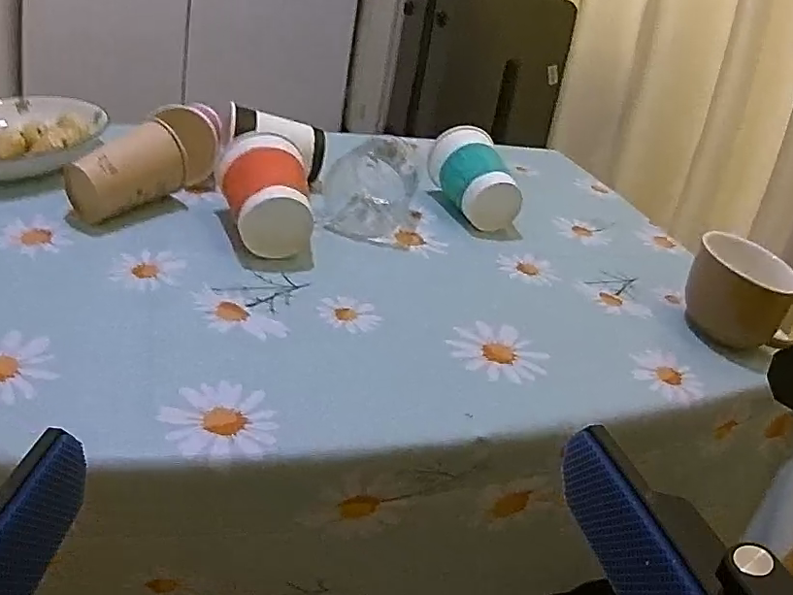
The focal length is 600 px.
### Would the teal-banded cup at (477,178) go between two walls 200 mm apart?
Yes.

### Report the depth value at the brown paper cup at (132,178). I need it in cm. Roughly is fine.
46 cm.

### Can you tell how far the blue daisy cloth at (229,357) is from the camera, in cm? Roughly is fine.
35 cm.

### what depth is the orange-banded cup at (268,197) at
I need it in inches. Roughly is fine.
17 in.

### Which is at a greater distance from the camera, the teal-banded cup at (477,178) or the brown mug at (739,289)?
The teal-banded cup.

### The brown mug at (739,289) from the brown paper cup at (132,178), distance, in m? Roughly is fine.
0.49 m.

